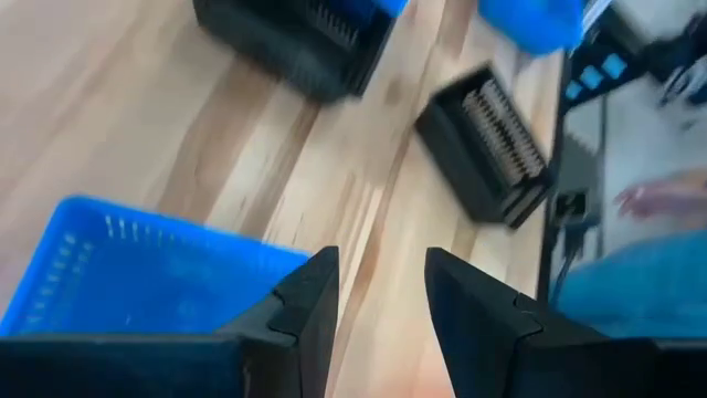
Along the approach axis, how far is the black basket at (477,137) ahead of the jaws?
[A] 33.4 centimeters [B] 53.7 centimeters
[A] 33.4 centimeters

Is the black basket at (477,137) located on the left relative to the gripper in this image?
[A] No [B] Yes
[A] No

